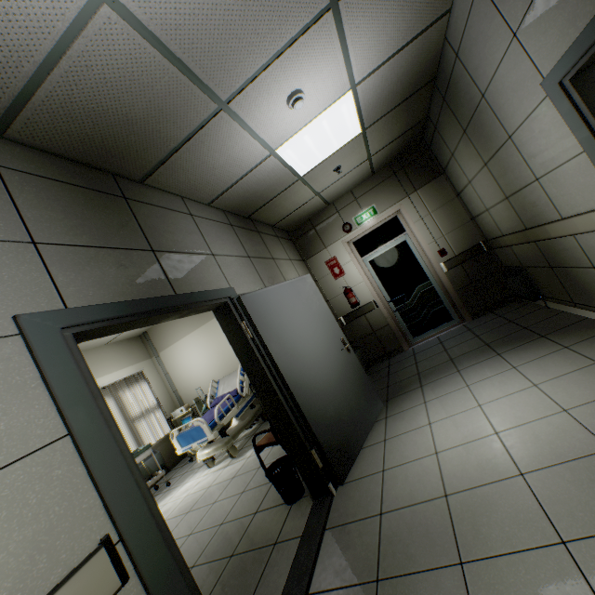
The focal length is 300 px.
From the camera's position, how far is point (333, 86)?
9.06 ft

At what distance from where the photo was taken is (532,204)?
317cm

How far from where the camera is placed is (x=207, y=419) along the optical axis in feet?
17.3

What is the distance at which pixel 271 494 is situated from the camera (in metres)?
3.38

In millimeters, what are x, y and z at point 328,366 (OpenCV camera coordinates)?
(361, 802, 3445)

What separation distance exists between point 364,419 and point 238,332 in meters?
1.86

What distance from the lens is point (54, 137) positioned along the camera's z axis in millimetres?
1842

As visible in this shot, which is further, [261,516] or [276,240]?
[276,240]

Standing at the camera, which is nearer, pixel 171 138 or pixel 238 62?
pixel 238 62

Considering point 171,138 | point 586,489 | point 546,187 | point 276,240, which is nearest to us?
point 586,489

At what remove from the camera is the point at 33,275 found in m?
1.48

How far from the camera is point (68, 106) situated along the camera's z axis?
5.64 ft

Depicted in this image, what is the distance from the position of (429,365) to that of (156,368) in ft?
22.1

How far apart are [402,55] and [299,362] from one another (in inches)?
125

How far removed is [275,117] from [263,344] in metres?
2.12

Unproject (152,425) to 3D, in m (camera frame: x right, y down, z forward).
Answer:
(-3.37, 2.96, 6.89)

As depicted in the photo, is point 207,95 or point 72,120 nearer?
point 72,120

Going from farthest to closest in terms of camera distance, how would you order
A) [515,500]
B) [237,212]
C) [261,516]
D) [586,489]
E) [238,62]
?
[237,212] → [261,516] → [238,62] → [515,500] → [586,489]

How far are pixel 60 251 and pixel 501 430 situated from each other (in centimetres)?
332

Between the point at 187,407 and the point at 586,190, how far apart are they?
7.25 m

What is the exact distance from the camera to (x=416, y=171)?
218 inches

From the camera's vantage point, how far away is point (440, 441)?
267 cm

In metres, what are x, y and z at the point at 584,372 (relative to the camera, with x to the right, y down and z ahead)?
(2.43, 0.63, 2.52)
